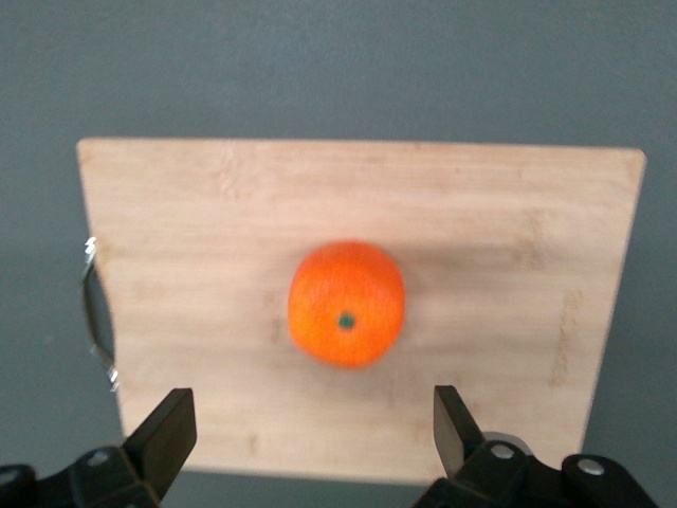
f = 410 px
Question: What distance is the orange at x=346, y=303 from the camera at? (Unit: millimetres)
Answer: roughly 205 mm

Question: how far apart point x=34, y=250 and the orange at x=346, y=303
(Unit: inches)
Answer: roughly 8.9 in

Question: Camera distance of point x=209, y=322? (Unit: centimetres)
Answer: roughly 27.2 cm

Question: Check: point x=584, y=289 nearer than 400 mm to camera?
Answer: yes

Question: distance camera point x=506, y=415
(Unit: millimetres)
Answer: roughly 279 mm

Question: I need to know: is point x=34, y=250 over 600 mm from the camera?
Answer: no

